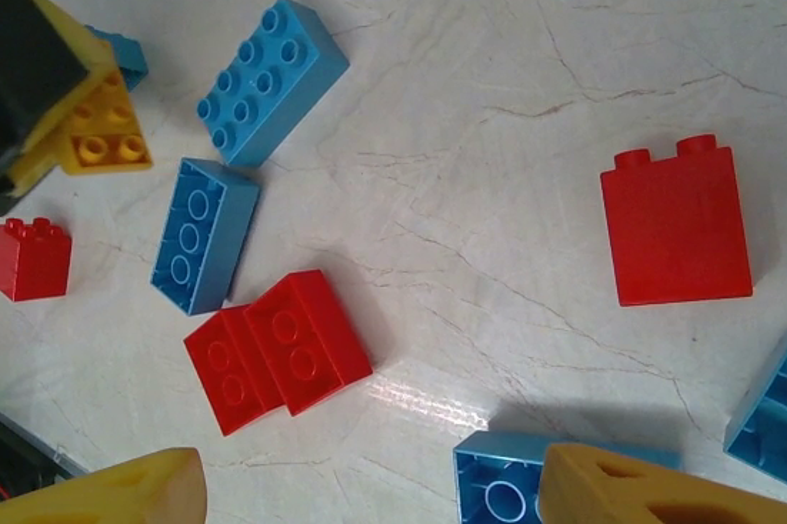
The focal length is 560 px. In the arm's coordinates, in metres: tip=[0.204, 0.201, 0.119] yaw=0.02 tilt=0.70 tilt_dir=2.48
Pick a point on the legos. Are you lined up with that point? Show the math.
Legos: pixel (677, 223)
Spot straight below the gripper: (553, 359)
Gap right in the picture ≈ 0.038 m
Gap up in the picture ≈ 0.042 m
Picture right, in the arm's axes = (cos(yaw), sin(yaw)) = (cos(0.02), sin(0.02)) = (1.000, 0.020)
Picture up, in the arm's axes = (-sin(yaw), cos(yaw)) = (-0.020, 1.000)
Move = gap right · picture right + gap up · picture up = 0.038 · (1.000, 0.020) + 0.042 · (-0.020, 1.000) = (0.037, 0.043) m
New position = tip + move = (0.204, 0.201) + (0.037, 0.043) = (0.241, 0.244) m
Distance to move = √(0.037² + 0.043²) = 0.057 m
Lined up (within 0.02 m)? 0.057 ≥ 0.02, so no
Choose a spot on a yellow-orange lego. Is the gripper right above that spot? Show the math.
Yellow-orange lego: pixel (106, 137)
Spot straight below the gripper: (553, 359)
Gap right in the picture ≈ -0.163 m
Gap up in the picture ≈ 0.083 m
Picture right, in the arm's axes = (cos(yaw), sin(yaw)) = (cos(0.02), sin(0.02)) = (1.000, 0.020)
Picture up, in the arm's axes = (-sin(yaw), cos(yaw)) = (-0.020, 1.000)
Move = gap right · picture right + gap up · picture up = -0.163 · (1.000, 0.020) + 0.083 · (-0.020, 1.000) = (-0.165, 0.080) m
New position = tip + move = (0.204, 0.201) + (-0.165, 0.080) = (0.039, 0.281) m
Distance to move = √((-0.165)² + 0.080²) = 0.183 m
Lined up (within 0.02 m)? 0.183 ≥ 0.02, so no
